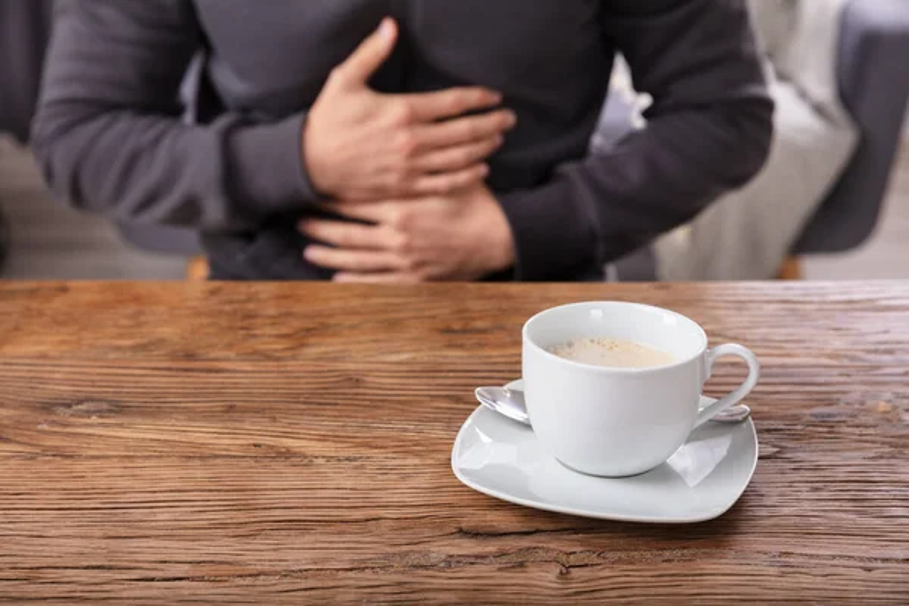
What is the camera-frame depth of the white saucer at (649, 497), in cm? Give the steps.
Edge pixels: (451, 460), (755, 472)
True size parallel to the image plane ≈ 14.9 cm
Size in the image = √((755 - 451)² + (472 - 460)²) = 304 px
Focal length ≈ 1020 px
Depth = focal length × true size / size in the image = 1020 × 14.9 / 304 = 50.0 cm
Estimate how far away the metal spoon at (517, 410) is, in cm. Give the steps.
Edge pixels: (477, 400), (744, 421)
True size parallel to the image plane ≈ 14.6 cm
Size in the image = √((744 - 477)² + (421 - 400)²) = 268 px
Depth = focal length × true size / size in the image = 1020 × 14.6 / 268 = 55.6 cm
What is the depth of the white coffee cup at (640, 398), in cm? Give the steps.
Edge pixels: (522, 382), (757, 382)
True size parallel to the image plane ≈ 11.1 cm
Size in the image = 757 - 522 = 235 px
Depth = focal length × true size / size in the image = 1020 × 11.1 / 235 = 48.2 cm
